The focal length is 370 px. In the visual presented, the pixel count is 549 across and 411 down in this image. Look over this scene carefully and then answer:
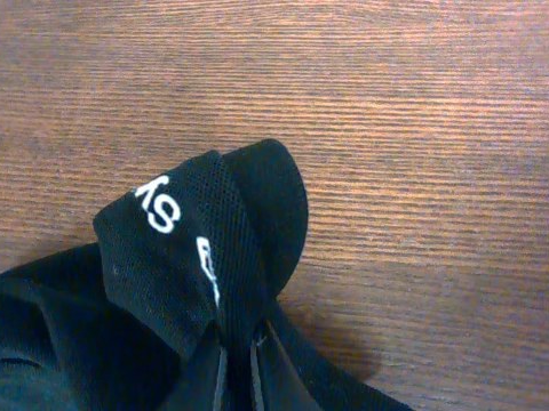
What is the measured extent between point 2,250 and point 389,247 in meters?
0.15

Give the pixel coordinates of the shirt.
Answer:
[209, 263]

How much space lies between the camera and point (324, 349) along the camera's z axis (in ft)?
0.42

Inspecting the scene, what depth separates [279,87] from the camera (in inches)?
5.53

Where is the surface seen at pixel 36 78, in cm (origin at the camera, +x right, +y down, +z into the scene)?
(-9.9, -5.3, 14.6)

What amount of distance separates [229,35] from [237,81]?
0.064 feet

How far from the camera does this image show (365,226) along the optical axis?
0.436 ft

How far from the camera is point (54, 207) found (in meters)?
0.14

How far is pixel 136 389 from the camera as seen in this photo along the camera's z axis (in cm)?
12.9

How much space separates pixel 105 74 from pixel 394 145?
0.12 m

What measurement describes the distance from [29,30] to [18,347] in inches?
5.08

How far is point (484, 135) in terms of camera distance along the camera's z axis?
0.445 feet

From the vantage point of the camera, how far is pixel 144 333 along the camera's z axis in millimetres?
132

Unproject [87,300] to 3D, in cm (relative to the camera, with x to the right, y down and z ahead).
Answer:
(-6.9, 3.5, 13.2)

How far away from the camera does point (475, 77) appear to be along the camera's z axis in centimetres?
13.8
